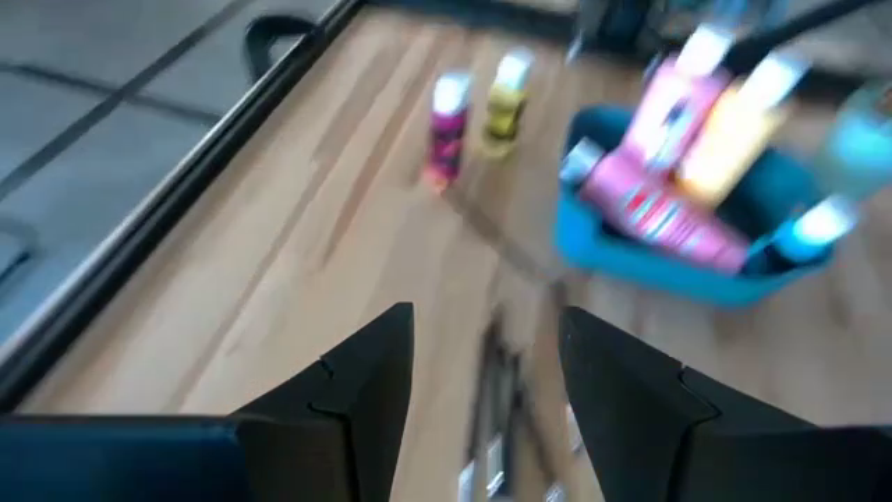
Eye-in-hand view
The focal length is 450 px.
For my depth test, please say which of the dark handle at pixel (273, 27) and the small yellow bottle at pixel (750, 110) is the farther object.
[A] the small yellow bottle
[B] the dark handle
[B]
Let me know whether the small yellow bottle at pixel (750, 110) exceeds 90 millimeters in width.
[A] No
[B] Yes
[A]
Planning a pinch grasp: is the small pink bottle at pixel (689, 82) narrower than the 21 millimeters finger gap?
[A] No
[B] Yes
[A]
